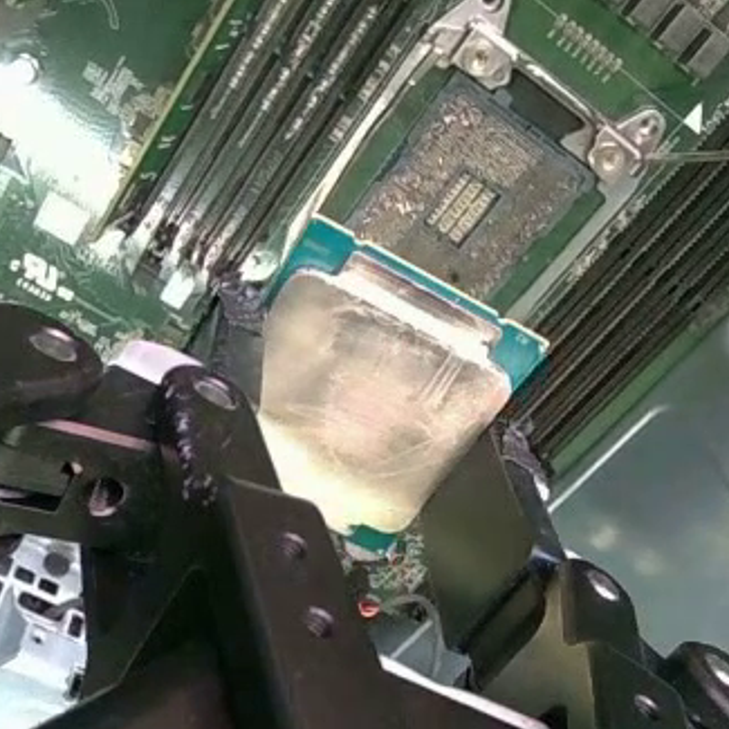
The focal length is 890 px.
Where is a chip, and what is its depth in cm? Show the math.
Location: (380, 384)
Edges: (264, 332), (466, 448)
Apparent size = sqrt((466 - 264)^2 + (448 - 332)^2) = 233 px
Physical size: about 4.0 cm
Distance from the camera = focal length * physical size / apparent size = 890 * 4.0 / 233 = 15.3 cm
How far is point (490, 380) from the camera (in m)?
0.14
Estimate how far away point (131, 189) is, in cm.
23.0
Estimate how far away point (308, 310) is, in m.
0.14
